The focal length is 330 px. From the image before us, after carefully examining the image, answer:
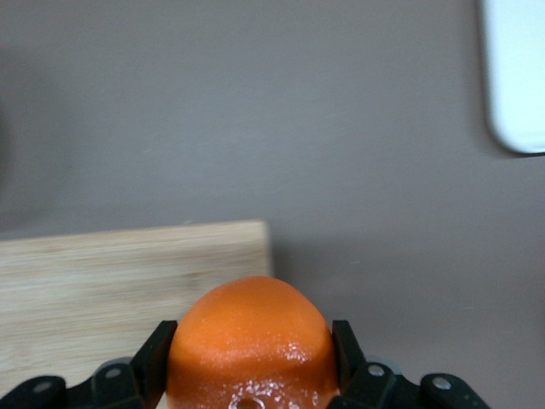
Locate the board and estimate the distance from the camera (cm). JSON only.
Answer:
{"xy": [102, 273], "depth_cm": 23.4}

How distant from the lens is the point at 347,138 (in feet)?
0.861

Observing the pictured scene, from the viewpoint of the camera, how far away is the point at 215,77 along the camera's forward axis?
0.253 metres

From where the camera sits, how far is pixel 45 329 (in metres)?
0.231

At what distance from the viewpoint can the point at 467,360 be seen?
27.5cm

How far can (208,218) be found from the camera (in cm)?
25.4

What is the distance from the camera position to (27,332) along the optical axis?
0.754 ft

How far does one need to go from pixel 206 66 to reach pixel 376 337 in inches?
9.98

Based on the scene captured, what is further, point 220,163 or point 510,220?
point 510,220

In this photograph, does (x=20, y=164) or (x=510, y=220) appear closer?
(x=20, y=164)

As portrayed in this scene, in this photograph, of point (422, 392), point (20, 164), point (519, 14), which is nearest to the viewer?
point (422, 392)

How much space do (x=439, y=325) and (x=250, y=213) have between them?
0.597ft

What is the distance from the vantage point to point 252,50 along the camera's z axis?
0.835ft

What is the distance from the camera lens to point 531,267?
278 millimetres

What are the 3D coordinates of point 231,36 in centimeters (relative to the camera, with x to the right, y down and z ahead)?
(-3.4, -13.3, 25.3)

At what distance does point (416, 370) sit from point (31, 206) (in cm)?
32.8

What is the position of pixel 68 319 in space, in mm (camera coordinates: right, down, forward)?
(-147, 79, 232)

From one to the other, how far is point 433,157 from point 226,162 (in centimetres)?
16.7
